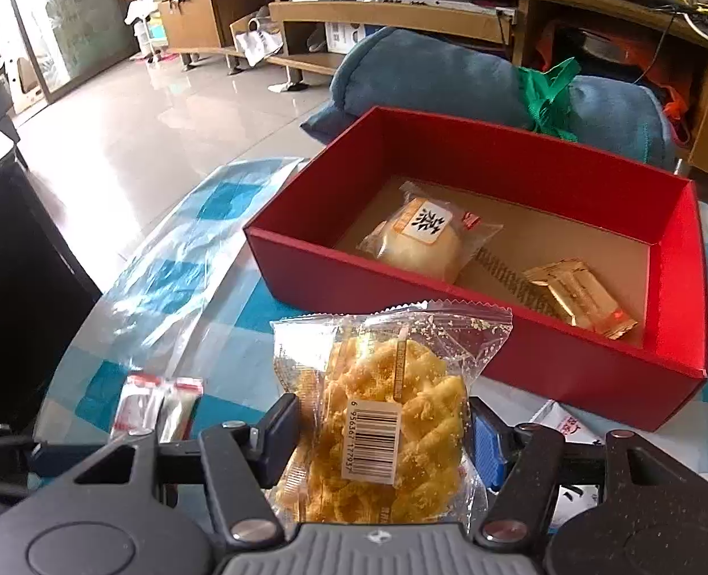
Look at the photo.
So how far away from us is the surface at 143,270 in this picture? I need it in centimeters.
36.3
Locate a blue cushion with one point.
432,74
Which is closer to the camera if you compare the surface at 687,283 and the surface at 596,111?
surface at 687,283
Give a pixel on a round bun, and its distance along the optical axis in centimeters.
421,246, 26.5 centimetres
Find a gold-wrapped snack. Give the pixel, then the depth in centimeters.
581,297, 25.5 centimetres
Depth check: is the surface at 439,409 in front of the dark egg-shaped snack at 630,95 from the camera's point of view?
not in this picture
